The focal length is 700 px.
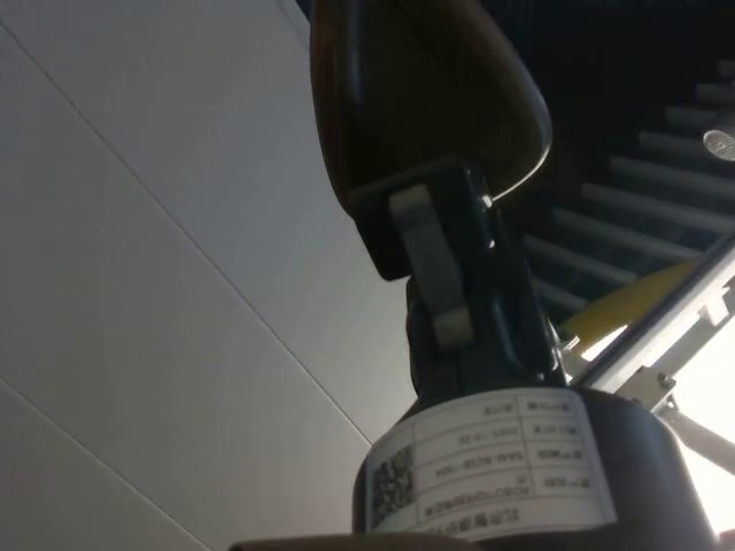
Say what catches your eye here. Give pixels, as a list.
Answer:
- brown cup (414, 93)

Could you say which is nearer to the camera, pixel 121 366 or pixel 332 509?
pixel 121 366

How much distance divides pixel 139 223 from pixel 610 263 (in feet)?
7.79

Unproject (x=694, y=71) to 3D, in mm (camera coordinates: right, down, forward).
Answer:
(1541, -1027, 3344)

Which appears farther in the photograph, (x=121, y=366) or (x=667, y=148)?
(x=667, y=148)

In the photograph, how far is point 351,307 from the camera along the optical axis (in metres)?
1.47

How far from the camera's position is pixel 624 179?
3.28 m

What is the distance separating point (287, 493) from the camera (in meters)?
1.53

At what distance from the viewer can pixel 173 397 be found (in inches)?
53.36

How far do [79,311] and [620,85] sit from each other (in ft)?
9.01

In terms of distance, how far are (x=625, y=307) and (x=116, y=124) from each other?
1.74 metres

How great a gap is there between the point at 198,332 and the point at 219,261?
0.477ft

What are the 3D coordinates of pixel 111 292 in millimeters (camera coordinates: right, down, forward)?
(-460, 7, 1254)

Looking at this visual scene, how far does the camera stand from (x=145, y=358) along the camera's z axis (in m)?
1.31

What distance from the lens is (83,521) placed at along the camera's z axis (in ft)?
4.40

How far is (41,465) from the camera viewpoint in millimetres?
1280

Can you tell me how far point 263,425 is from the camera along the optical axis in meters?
1.46

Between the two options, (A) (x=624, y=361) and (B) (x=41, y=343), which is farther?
(A) (x=624, y=361)
